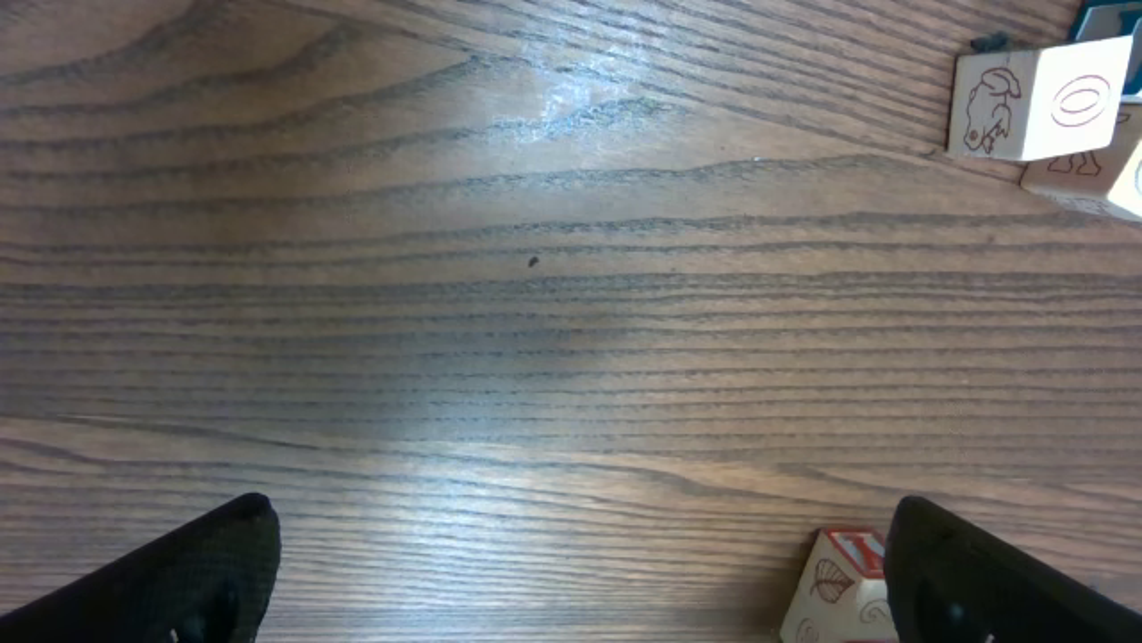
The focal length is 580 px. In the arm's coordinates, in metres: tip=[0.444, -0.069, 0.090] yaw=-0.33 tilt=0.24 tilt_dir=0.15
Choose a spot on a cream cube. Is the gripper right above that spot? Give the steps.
Cream cube: pixel (1037, 97)
Spot straight below the gripper: (504, 328)
Gap right in the image ≈ 0.147 m
Gap up in the image ≈ 0.070 m
Image right, in the arm's axes = (cos(yaw), sin(yaw)) = (cos(-0.33), sin(-0.33)) = (0.946, -0.324)
Image up, in the arm's axes = (-sin(yaw), cos(yaw)) = (0.324, 0.946)
Move = gap right * image right + gap up * image up = 0.147 * (0.946, -0.324) + 0.070 * (0.324, 0.946) = (0.162, 0.019) m
New position = tip + move = (0.444, -0.069) + (0.162, 0.019) = (0.606, -0.050) m
Length of the move = sqrt(0.162^2 + 0.019^2) = 0.163 m
Lined up (within 0.02 m)? 0.163 >= 0.02, so no
